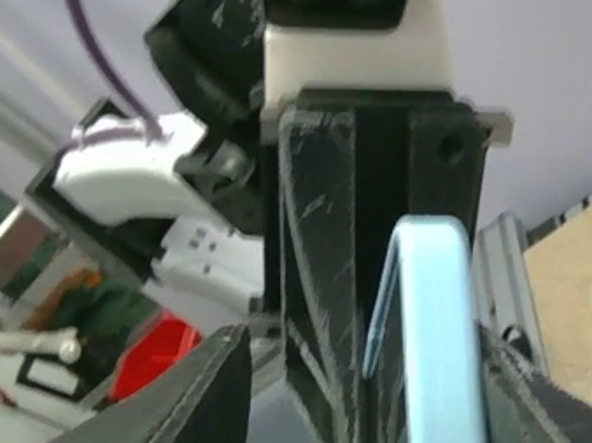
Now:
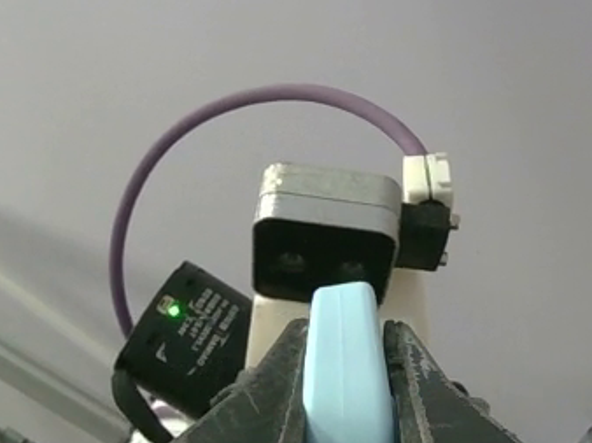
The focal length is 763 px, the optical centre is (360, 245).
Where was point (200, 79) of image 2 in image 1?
out of view
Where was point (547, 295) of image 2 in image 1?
[495, 80]
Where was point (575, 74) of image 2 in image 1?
out of view
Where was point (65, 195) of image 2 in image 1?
out of view
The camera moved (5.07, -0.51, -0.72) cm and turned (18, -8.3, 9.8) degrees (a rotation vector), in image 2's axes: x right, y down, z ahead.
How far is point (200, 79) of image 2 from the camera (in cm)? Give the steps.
In image 1: out of view, so can't triangulate
Depth ≈ 76.4 cm
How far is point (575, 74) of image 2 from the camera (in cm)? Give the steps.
In image 1: out of view, so can't triangulate
Depth ≈ 69.4 cm
